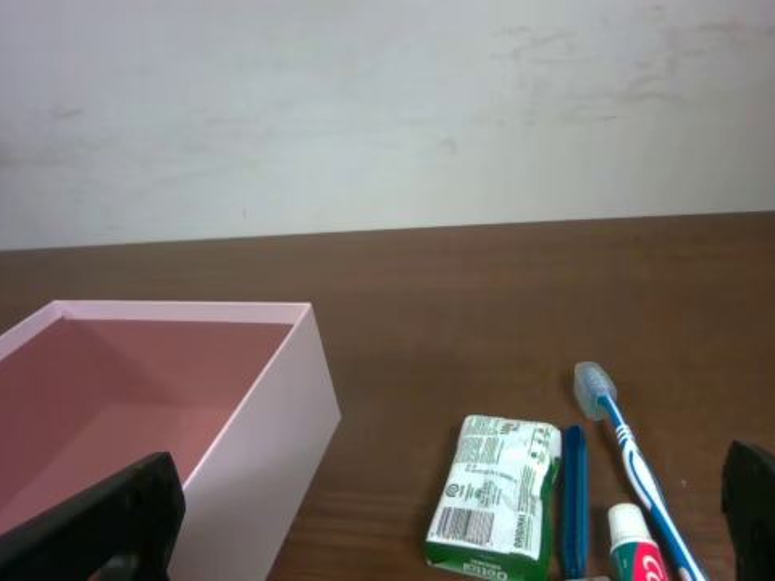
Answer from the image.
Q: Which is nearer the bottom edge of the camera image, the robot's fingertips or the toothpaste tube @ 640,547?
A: The toothpaste tube @ 640,547.
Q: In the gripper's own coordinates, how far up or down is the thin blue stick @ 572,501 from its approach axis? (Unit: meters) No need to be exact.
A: Down: 0.14 meters.
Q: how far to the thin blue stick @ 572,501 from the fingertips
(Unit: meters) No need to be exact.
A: 0.20 meters.
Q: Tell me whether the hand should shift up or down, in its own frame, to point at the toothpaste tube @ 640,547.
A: Down.
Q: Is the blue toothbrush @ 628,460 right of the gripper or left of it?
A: Right.
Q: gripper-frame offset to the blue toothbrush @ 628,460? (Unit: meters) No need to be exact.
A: Right: 0.11 meters, down: 0.13 meters and forward: 0.15 meters.
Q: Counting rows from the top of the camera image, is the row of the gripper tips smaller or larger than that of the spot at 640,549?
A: Smaller.
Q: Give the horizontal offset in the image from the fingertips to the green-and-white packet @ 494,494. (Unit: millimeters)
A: Right: 30 millimeters.
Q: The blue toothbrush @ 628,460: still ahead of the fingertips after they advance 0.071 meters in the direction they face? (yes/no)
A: Yes.
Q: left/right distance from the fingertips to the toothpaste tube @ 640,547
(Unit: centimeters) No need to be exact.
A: Right: 9 centimeters.
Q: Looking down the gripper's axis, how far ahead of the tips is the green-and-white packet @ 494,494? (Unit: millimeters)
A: 118 millimeters.
